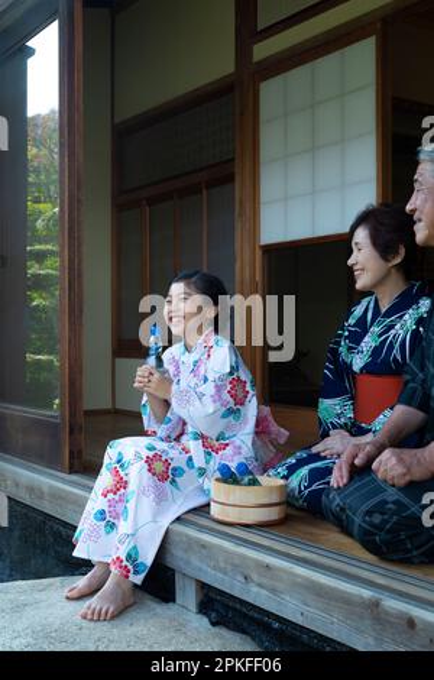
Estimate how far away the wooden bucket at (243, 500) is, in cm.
257.2
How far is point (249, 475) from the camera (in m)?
2.81
